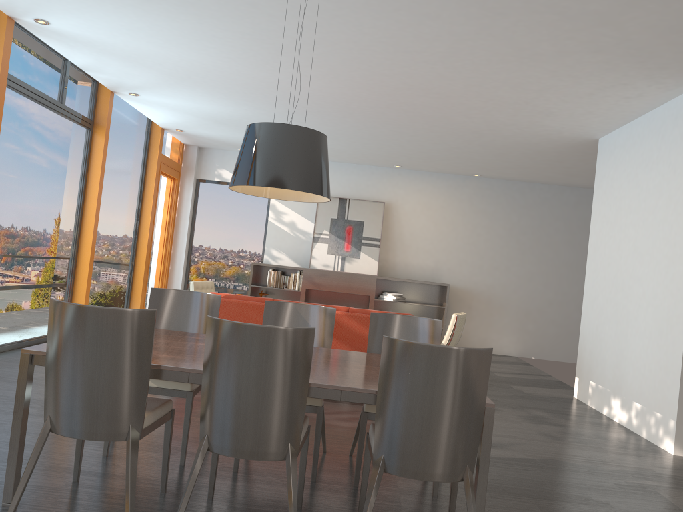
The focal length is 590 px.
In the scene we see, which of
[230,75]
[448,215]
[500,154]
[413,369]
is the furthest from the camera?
[448,215]

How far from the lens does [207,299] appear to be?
13.1 ft

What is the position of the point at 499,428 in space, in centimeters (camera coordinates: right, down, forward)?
(137, 154, 514)

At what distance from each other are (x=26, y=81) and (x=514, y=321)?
8376 mm

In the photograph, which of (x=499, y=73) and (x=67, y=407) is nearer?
(x=67, y=407)

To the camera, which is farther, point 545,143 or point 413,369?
point 545,143

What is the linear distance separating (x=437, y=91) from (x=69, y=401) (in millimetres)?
4728

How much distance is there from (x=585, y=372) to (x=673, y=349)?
1.90 metres

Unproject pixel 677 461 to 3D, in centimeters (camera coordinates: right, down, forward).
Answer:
(267, 167, 469)

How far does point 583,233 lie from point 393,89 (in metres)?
6.05

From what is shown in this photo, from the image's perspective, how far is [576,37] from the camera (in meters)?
4.44

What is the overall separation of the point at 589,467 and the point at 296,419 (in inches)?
109

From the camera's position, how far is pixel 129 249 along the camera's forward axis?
30.1 feet

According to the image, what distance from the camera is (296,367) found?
8.21 ft

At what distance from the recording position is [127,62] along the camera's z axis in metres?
6.25

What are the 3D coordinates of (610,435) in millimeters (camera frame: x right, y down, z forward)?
(2424, 1666, 5328)

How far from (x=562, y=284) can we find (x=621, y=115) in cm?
497

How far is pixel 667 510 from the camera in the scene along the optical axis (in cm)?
356

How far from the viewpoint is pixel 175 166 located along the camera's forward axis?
10318 mm

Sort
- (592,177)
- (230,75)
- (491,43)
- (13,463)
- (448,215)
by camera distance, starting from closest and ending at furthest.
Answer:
(13,463) < (491,43) < (230,75) < (592,177) < (448,215)

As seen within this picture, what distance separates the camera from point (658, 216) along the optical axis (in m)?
5.56

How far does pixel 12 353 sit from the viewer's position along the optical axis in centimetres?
605

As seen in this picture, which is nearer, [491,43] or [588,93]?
[491,43]
